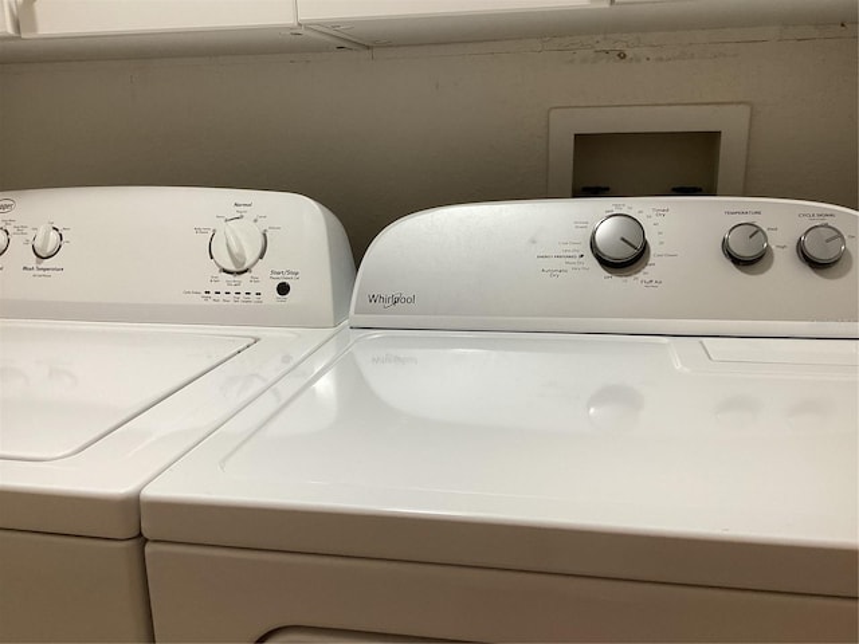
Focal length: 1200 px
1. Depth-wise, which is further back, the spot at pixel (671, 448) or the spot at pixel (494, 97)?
The spot at pixel (494, 97)
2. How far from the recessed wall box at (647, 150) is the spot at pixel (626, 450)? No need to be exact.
About 0.6 meters
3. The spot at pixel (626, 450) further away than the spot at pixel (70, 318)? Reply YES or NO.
NO
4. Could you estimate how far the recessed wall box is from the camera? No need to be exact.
About 1.6 meters
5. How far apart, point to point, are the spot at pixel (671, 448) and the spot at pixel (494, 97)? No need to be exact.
About 0.7 meters
